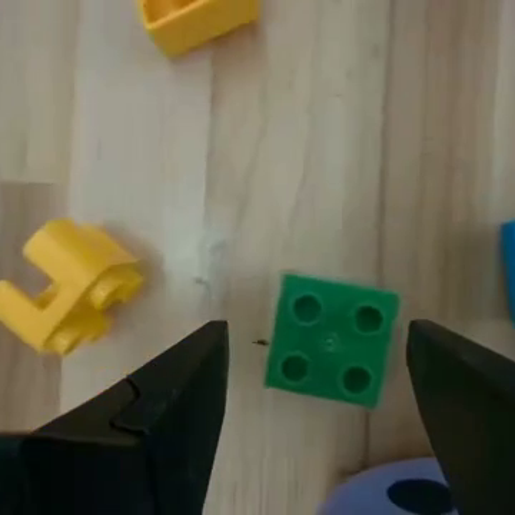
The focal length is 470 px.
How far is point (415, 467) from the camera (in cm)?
13.7
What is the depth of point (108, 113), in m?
0.146
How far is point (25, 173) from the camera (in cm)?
14.8
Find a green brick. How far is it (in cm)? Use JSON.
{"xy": [332, 339], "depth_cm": 12.6}
